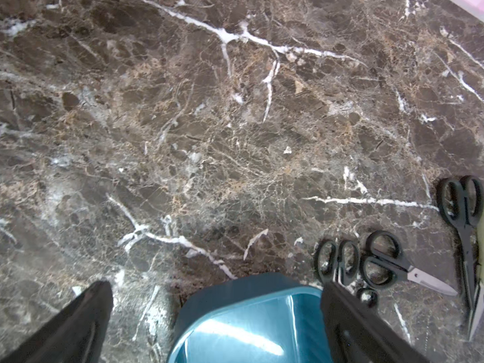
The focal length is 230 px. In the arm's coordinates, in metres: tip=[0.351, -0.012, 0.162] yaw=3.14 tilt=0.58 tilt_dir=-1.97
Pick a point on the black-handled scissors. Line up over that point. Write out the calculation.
Black-handled scissors: pixel (464, 220)
Where the gripper would land: (181, 226)
Offset right in the image ≈ 0.384 m
Offset up in the image ≈ -0.005 m, after correcting for the viewing angle (in raw pixels, the point is above the landing spot)
Image right, in the arm's axes = (cos(yaw), sin(yaw)) = (cos(3.14), sin(3.14)) = (-1.000, 0.002)
Image up, in the arm's axes = (-sin(yaw), cos(yaw)) = (-0.002, -1.000)
Move = offset right × image right + offset up × image up = 0.384 × (-1.000, 0.002) + (-0.005) × (-0.002, -1.000) = (-0.384, 0.006) m
Goal = tip + move = (0.351, -0.012) + (-0.384, 0.006) = (-0.033, -0.006) m
Length of the move = √((-0.384)² + 0.006²) = 0.384 m
Lined up before moving (within 0.02 m)? 0.384 ≥ 0.02, so no
